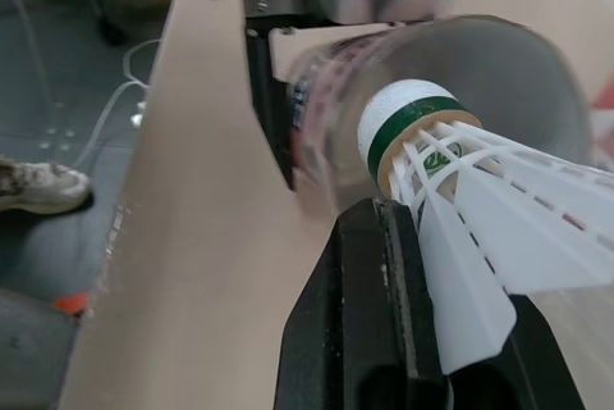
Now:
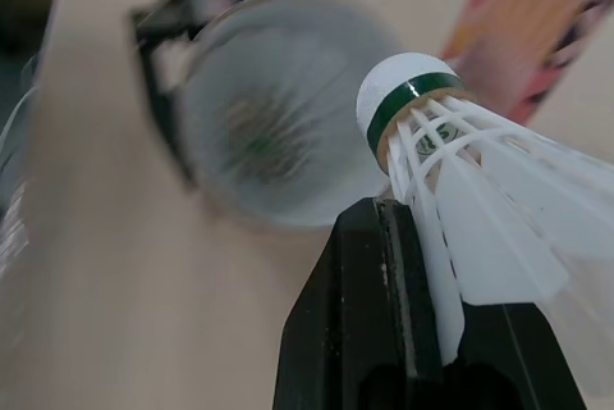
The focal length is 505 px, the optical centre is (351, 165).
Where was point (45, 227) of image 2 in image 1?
[132, 227]
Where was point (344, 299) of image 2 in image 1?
on the gripper
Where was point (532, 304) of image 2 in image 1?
on the gripper
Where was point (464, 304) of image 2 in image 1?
on the gripper
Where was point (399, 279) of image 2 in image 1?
on the gripper
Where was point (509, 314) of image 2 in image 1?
on the gripper
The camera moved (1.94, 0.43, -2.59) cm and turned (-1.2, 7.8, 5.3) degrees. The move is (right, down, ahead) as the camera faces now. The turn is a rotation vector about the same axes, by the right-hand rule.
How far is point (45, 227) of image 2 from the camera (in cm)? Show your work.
Match in image 1: (132, 227)
Lens distortion: small
With the camera's turn undone = (132, 227) rotated by (1.2, -7.8, -5.3) degrees = (52, 245)
Shift in y = 245 - 227 = 18 px
Pixels from centre = 245 - 165 = 80 px
Depth = (focal length * move down - pixels from centre * move ahead) / shift = (505 * 0.43 - 80 * (-2.59)) / 18 = (217.15 - (-207.2)) / 18 = 424.35 / 18 = 23.6 cm
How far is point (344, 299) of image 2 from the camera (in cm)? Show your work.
Match in image 1: it moves with the camera, so can't triangulate
Depth ≈ 6.1 cm
